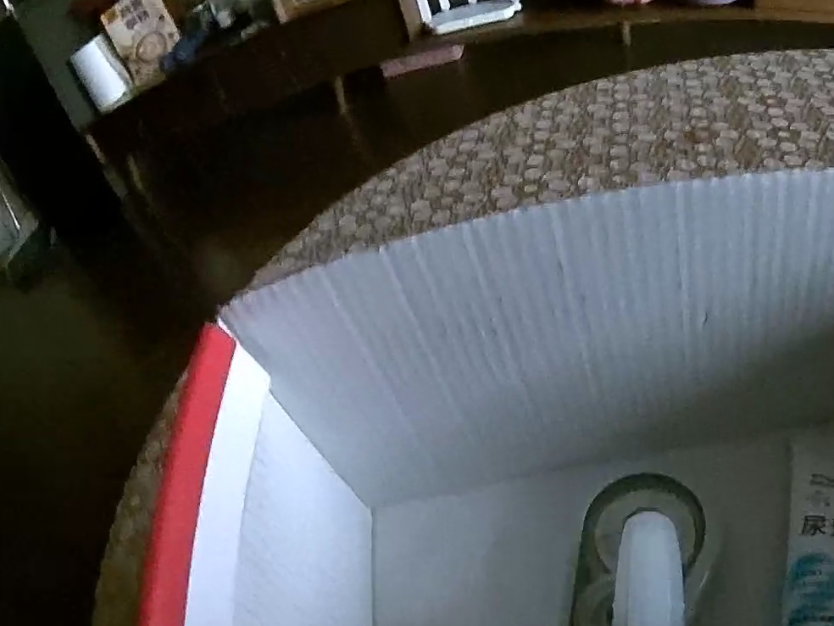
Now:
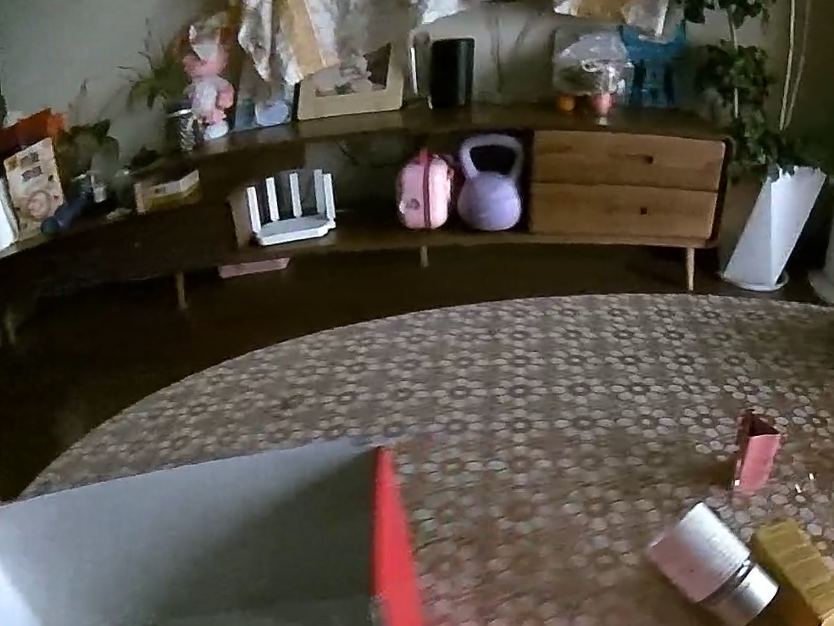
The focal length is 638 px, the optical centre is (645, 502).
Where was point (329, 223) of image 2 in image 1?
[514, 5]
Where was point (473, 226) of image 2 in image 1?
[689, 1]
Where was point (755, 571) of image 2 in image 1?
out of view
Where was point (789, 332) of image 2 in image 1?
out of view
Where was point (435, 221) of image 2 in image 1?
out of view
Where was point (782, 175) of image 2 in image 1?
out of view
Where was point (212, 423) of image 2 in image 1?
[578, 164]
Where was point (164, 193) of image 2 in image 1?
out of view
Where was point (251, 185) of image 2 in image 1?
out of view
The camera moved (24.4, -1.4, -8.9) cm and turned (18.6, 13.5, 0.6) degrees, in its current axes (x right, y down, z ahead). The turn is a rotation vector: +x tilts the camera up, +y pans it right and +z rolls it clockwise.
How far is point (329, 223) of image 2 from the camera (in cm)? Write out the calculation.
Match in image 1: (514, 5)
Lens distortion: too large to triangulate
Estimated depth: about 152.2 cm
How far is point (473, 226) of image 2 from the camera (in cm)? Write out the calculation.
Match in image 1: (689, 1)
Lens distortion: too large to triangulate
Estimated depth: about 157.0 cm
